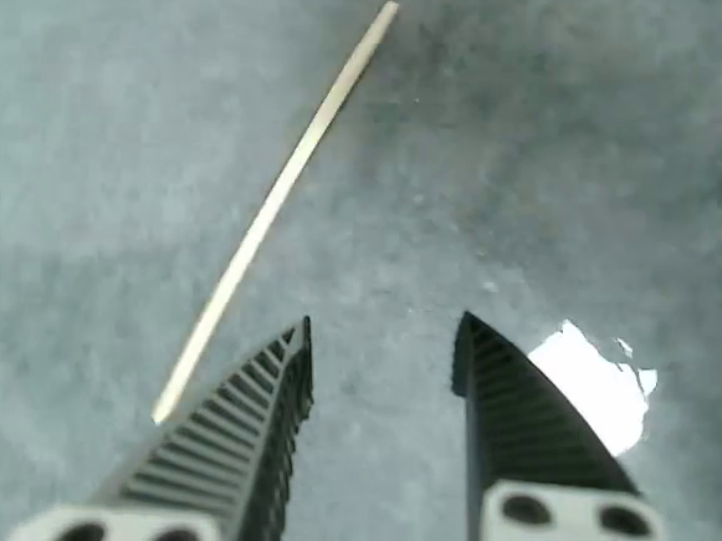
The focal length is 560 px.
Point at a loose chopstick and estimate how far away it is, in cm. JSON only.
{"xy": [278, 199], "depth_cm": 21.8}
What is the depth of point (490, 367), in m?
0.111
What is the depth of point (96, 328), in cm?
25.7
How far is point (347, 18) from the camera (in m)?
0.201
